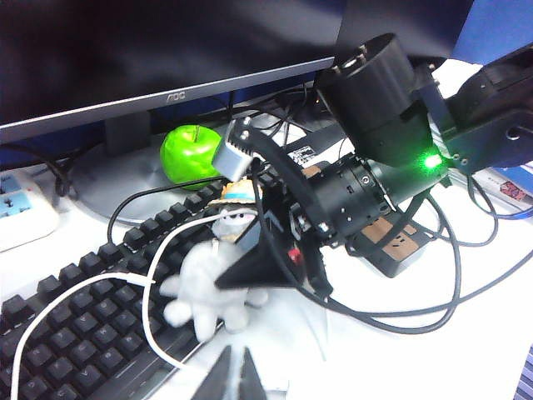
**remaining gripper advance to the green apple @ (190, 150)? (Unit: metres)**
about 0.364 m

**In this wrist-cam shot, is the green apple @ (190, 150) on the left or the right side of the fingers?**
left

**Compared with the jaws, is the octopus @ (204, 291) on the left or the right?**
left

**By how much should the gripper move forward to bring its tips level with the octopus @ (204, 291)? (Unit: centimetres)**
about 17.5 cm

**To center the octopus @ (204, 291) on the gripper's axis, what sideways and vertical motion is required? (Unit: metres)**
left 0.050 m, down 0.140 m

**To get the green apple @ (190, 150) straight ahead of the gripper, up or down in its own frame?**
down

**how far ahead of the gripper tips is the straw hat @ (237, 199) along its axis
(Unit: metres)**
about 0.258 m

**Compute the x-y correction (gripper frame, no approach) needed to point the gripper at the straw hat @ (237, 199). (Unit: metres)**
left 0.028 m, down 0.098 m

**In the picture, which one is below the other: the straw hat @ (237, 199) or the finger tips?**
the finger tips

